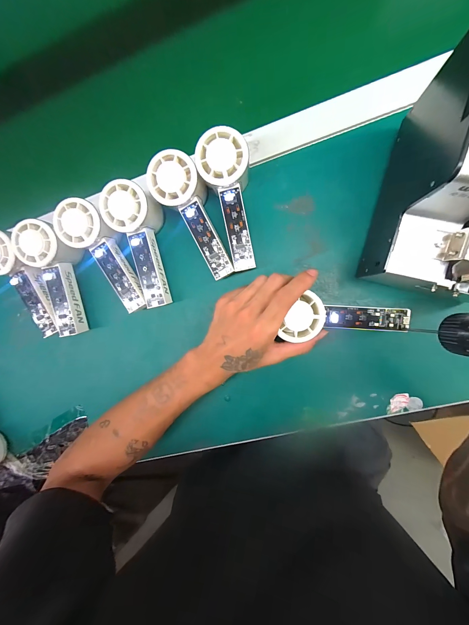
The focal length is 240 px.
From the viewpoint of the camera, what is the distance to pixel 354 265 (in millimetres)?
297

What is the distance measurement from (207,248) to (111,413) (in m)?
0.241

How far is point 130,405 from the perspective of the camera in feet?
0.968

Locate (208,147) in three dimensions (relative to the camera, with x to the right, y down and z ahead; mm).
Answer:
(-28, -177, 260)

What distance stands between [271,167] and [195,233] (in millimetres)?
129

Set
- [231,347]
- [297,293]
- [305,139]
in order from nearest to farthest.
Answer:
[297,293], [231,347], [305,139]

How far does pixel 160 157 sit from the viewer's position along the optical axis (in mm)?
267

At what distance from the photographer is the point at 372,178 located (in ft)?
0.932

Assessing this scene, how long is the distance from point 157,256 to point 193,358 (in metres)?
0.139

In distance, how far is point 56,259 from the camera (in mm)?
310

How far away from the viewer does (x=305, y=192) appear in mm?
302

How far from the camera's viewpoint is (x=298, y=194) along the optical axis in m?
0.304

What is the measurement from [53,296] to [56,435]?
21.8 centimetres

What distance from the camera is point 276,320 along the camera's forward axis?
240mm

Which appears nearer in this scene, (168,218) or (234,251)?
(234,251)

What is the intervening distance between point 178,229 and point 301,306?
0.641ft

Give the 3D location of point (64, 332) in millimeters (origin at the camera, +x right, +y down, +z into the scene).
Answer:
(-225, 27, 321)

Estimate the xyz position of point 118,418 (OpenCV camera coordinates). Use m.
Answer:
(-0.142, 0.130, 0.296)

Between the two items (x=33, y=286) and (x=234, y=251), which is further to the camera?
(x=33, y=286)

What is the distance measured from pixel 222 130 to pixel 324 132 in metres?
0.129

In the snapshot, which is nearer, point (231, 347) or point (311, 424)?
point (231, 347)

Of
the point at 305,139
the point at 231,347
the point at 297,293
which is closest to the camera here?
the point at 297,293

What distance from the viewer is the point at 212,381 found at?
0.289 m
